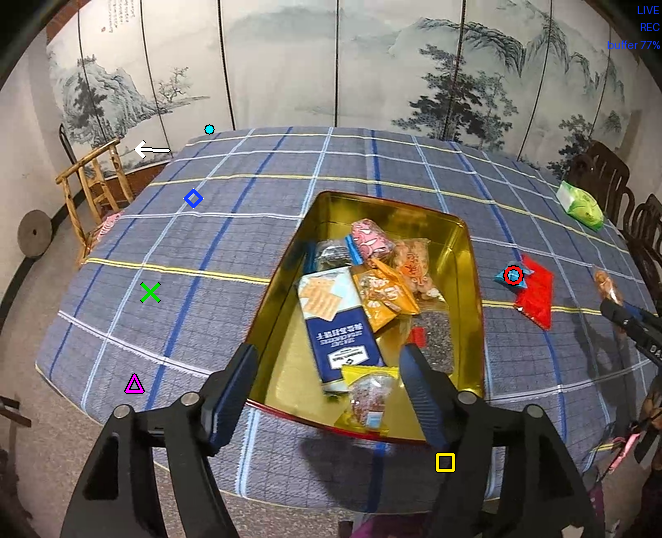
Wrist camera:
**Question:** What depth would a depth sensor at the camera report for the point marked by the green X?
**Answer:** 25.3 cm

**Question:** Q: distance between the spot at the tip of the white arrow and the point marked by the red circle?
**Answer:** 185.3 cm

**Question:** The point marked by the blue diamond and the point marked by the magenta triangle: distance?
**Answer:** 30.8 cm

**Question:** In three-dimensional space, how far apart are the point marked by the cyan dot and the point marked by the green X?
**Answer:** 117.4 cm

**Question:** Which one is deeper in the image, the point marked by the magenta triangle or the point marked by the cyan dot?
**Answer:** The point marked by the cyan dot

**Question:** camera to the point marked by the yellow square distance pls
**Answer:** 15.3 cm

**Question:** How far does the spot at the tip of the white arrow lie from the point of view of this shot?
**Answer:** 109.4 cm

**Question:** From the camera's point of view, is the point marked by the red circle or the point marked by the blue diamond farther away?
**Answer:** The point marked by the blue diamond

